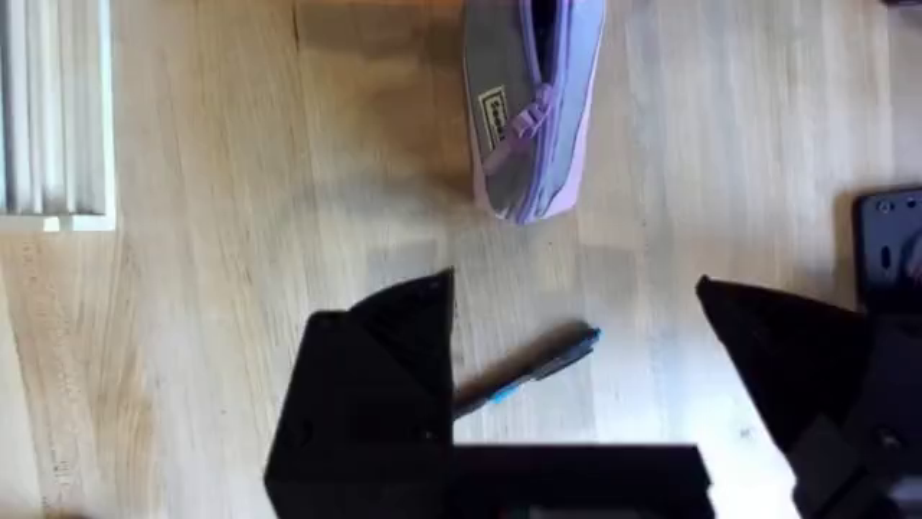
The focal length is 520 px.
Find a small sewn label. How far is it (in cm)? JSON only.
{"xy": [491, 100], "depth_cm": 31.4}
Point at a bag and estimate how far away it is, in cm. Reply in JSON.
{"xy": [533, 38], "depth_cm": 27.3}
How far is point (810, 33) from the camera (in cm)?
36.9
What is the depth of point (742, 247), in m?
0.381
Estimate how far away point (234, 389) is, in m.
0.384
